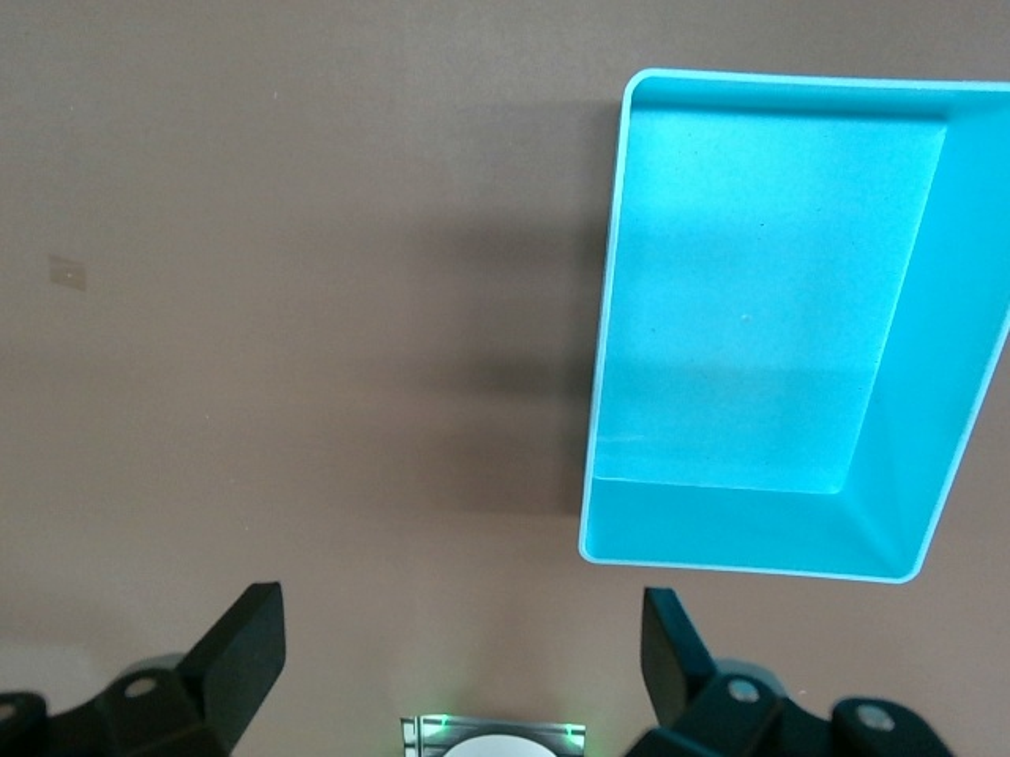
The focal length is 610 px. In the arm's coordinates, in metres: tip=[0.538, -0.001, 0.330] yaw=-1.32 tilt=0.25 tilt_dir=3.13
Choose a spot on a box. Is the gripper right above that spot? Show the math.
Box: pixel (931, 396)
Spot straight below the gripper: (518, 309)
Error right in the image: about 0.287 m
Error up in the image: about -0.044 m
Image right, in the arm's axes = (cos(yaw), sin(yaw)) = (cos(-1.32), sin(-1.32)) = (0.248, -0.969)
Image up, in the arm's axes = (-sin(yaw), cos(yaw)) = (0.969, 0.248)
Move = error right * image right + error up * image up = 0.287 * (0.248, -0.969) + (-0.044) * (0.969, 0.248) = (0.029, -0.289) m
Target = tip + move = (0.538, -0.001) + (0.029, -0.289) = (0.567, -0.290) m
Distance to move = sqrt(0.029^2 + (-0.289)^2) = 0.290 m
Lined up (within 0.02 m)? 0.290 >= 0.02, so no
